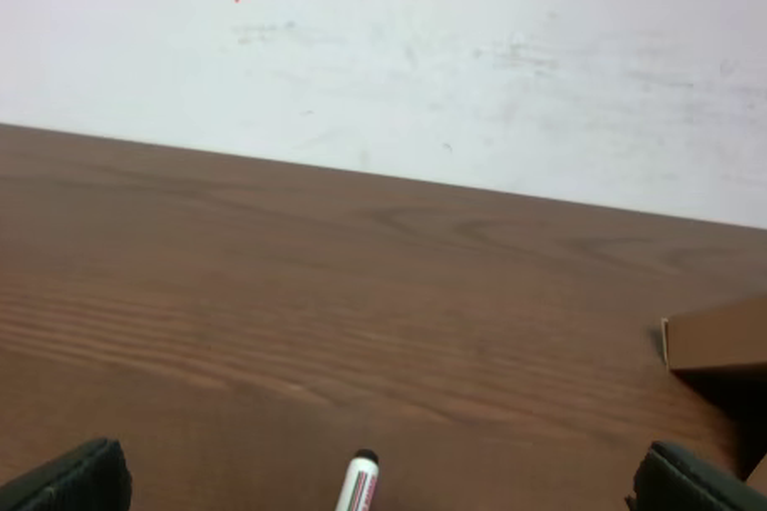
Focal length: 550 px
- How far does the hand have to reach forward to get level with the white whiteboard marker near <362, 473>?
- 5.1 in
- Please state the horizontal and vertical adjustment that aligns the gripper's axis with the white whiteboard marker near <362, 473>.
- left: 0.2 in and down: 5.2 in
